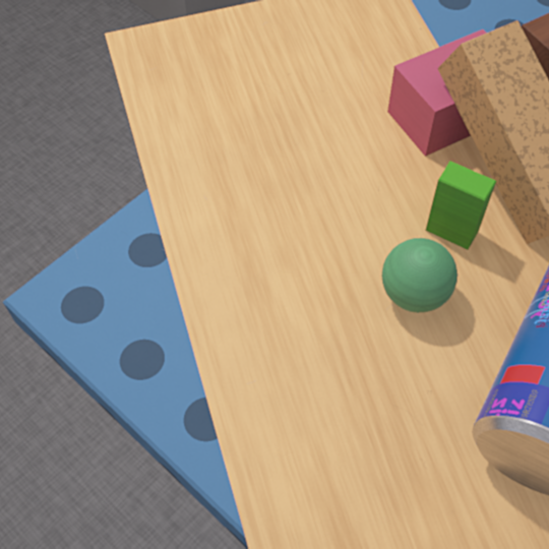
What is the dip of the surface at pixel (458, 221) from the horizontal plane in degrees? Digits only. 90
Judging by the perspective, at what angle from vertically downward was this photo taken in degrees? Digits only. 32
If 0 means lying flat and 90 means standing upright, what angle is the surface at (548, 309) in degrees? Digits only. 47
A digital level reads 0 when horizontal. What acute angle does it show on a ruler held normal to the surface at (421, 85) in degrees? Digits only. 89
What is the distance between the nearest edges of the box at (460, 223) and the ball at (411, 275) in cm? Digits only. 2.3
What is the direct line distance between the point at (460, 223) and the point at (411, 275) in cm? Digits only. 6.0
